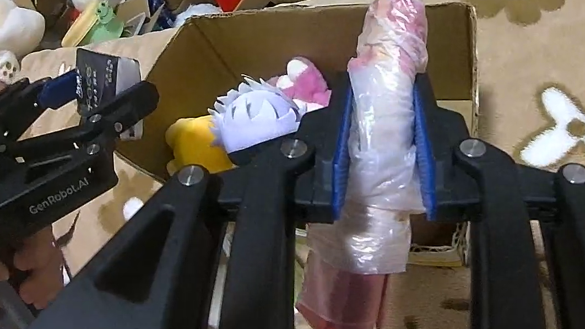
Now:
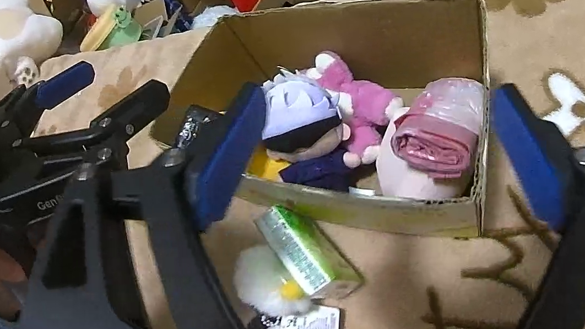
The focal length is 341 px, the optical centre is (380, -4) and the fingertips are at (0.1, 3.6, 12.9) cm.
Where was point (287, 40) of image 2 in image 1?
[259, 44]
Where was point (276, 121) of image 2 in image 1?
[238, 135]
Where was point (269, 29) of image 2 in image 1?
[240, 32]
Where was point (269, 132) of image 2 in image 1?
[231, 146]
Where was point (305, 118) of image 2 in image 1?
[268, 132]
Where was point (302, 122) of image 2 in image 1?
[265, 136]
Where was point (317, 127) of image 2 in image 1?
[282, 142]
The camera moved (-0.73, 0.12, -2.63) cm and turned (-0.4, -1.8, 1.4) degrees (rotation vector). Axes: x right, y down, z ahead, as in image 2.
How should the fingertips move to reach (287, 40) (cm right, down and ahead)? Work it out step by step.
In image 1: (259, 44)
Lens distortion: too large to triangulate
Estimated depth ≈ 30.7 cm
Right of the camera ≈ -8.6 cm
Down from the camera ≈ 4.1 cm
Offset = (right, down, depth) - fingertips = (-8.6, 4.1, 30.7) - (0.1, 3.6, 12.9) = (-8.7, 0.5, 17.8) cm
Is that point where the fingertips would close? no
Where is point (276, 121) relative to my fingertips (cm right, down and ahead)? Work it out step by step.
In image 1: (238, 135)
Lens distortion: too large to triangulate
Estimated depth ≈ 23.0 cm
Right of the camera ≈ -7.6 cm
Down from the camera ≈ 9.1 cm
Offset = (right, down, depth) - fingertips = (-7.6, 9.1, 23.0) - (0.1, 3.6, 12.9) = (-7.7, 5.5, 10.1) cm
Is that point where the fingertips would close? no
